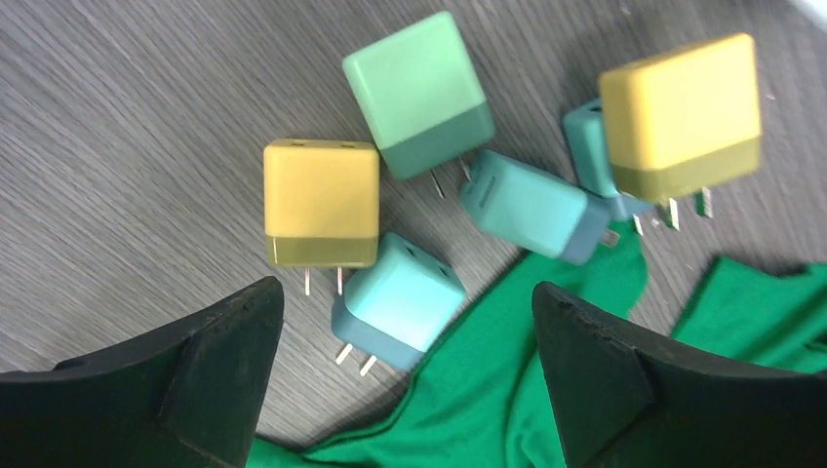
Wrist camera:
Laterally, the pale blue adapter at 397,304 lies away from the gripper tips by 0.4 centimetres to the left.
